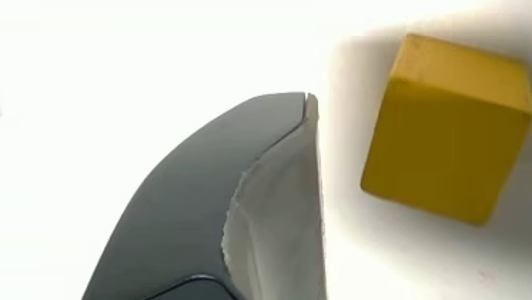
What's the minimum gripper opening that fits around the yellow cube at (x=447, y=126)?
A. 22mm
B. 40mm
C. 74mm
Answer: B
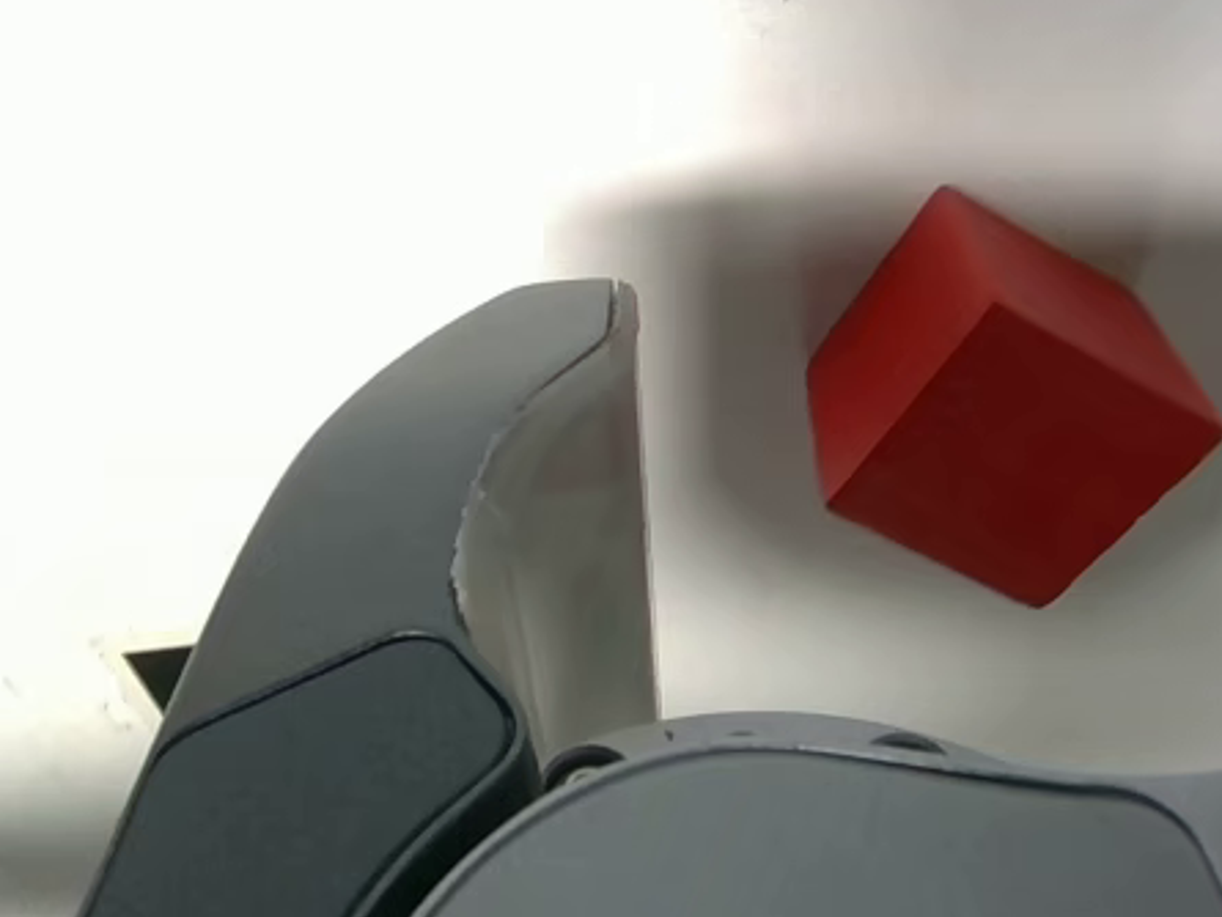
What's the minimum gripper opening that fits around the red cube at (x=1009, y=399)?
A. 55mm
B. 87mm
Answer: A
